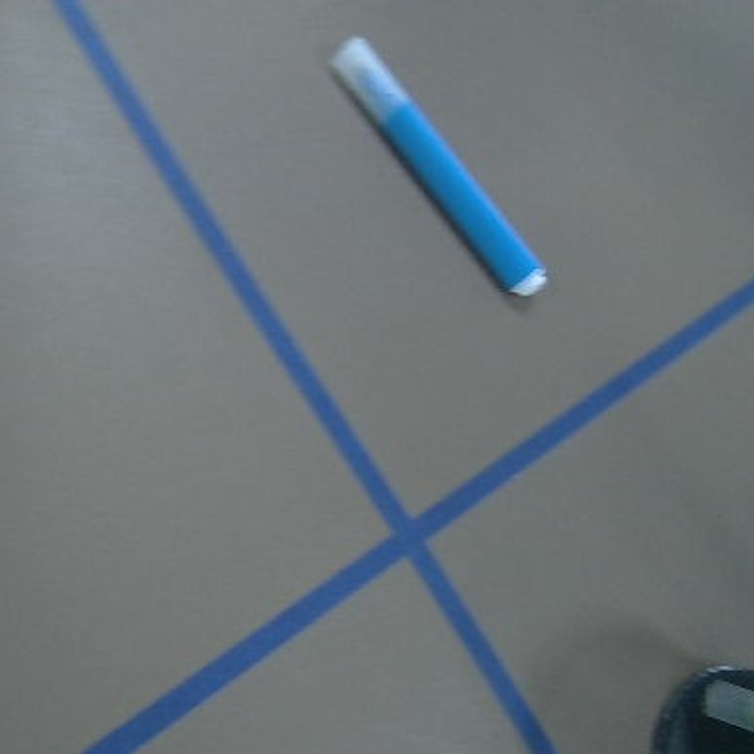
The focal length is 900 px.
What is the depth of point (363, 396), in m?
0.378
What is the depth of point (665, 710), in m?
0.392
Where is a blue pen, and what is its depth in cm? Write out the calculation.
Position in the image: (384, 98)
Edges: (343, 46), (535, 292)
Size in the image = sqrt((535 - 343)^2 + (292 - 46)^2) = 312 px
True size ≈ 14.3 cm
Distance from the camera = focal length * true size / size in the image = 900 * 14.3 / 312 = 41.2 cm
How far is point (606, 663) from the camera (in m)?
0.388
